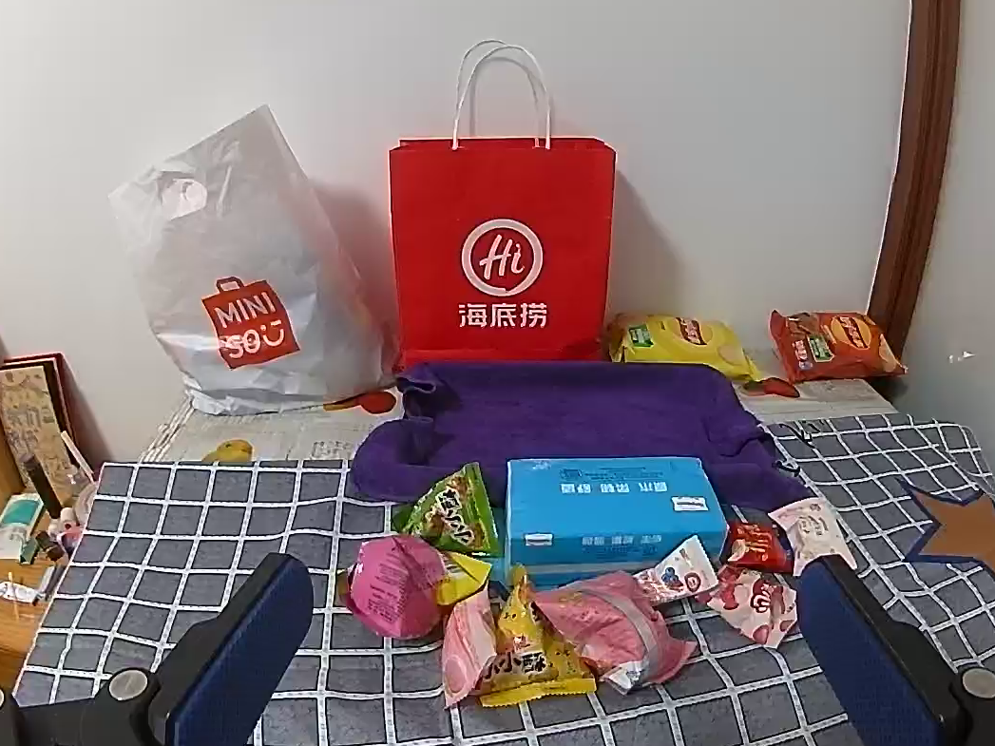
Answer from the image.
Which is smaller in the real world: the red paper bag seen at (500, 227) or the pink packet seen at (394, 574)? The pink packet
Would getting the pink packet seen at (394, 574) to the red paper bag seen at (500, 227) involve moving it closer to the camera or farther from the camera? Farther
in the frame, does the pink packet seen at (394, 574) sit left or right of the yellow chip bag seen at (638, 338)? Left
Which way across the photo must the yellow chip bag seen at (638, 338) be dragged so that it reaches the purple towel seen at (463, 411)? Answer right or left. Left
To end up at the pink packet seen at (394, 574), does the purple towel seen at (463, 411) have to move farther from the camera or closer to it? Closer
